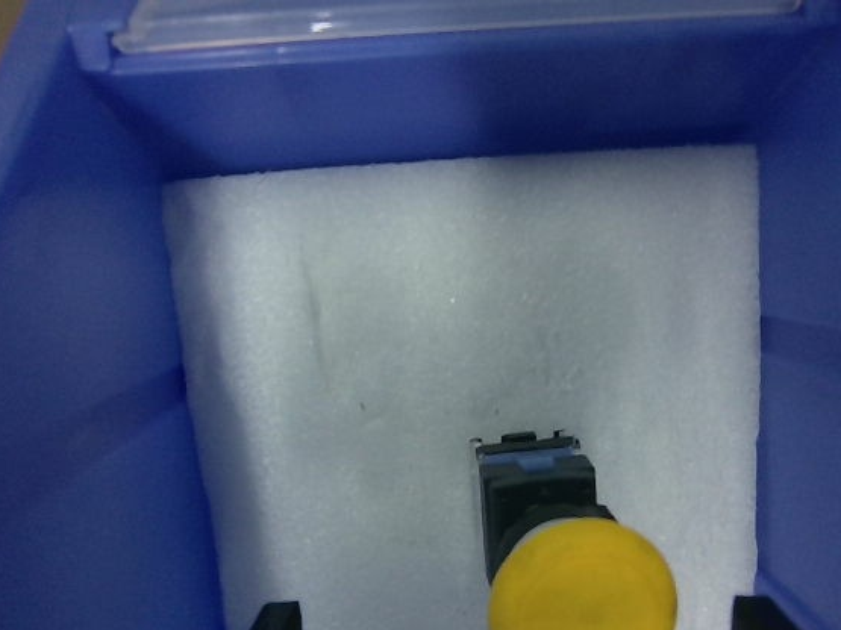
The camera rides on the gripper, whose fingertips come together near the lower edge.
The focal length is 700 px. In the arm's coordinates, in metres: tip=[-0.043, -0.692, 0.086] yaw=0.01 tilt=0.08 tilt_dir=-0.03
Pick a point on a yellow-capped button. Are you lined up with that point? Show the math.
Yellow-capped button: at (582, 611)
Spot straight below the gripper: (511, 618)
Offset right in the picture ~ 0.011 m
Offset up in the picture ~ 0.012 m
Picture right, in the arm's axes = (cos(yaw), sin(yaw)) = (cos(0.01), sin(0.01)) = (1.000, 0.010)
Picture up, in the arm's axes = (-sin(yaw), cos(yaw)) = (-0.010, 1.000)
Move = offset right * picture right + offset up * picture up = 0.011 * (1.000, 0.010) + 0.012 * (-0.010, 1.000) = (0.011, 0.012) m
New position = tip + move = (-0.043, -0.692) + (0.011, 0.012) = (-0.032, -0.680) m
Distance to move = sqrt(0.011**2 + 0.012**2) = 0.016 m
Lined up (within 0.02 m)? 0.016 < 0.02, so yes
